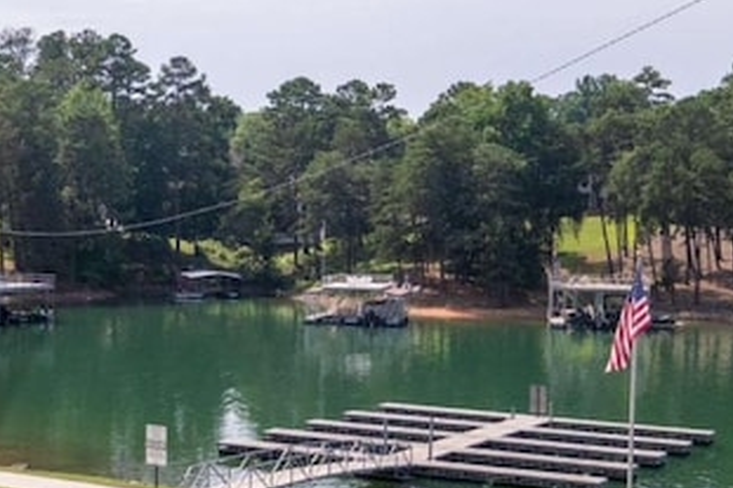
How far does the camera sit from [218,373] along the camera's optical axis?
77.1 metres

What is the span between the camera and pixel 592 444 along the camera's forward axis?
53936mm

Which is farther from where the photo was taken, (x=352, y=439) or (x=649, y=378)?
(x=649, y=378)

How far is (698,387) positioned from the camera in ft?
240

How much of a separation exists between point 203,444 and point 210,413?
8.10m

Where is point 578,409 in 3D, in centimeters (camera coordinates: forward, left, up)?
(6564, -991, -778)

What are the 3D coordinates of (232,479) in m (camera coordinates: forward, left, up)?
(42.94, 4.26, -7.47)

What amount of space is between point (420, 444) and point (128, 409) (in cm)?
1649

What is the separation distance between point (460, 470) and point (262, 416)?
16102 millimetres

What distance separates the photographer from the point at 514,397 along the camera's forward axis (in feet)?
227

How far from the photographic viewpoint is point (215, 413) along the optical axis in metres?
62.5

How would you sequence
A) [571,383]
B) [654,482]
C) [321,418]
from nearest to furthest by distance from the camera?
[654,482]
[321,418]
[571,383]

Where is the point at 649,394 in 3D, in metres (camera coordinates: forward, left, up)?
(70.11, -14.06, -7.55)

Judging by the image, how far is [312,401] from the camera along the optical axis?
6753 cm

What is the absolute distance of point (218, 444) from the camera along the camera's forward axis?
177 ft

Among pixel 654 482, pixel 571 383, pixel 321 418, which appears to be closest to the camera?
pixel 654 482

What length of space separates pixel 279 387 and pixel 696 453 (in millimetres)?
25219

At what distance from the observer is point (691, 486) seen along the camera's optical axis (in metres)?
47.9

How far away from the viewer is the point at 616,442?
54.0 m

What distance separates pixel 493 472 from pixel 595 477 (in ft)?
11.2

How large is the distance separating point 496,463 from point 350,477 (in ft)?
18.9

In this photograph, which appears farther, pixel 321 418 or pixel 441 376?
pixel 441 376
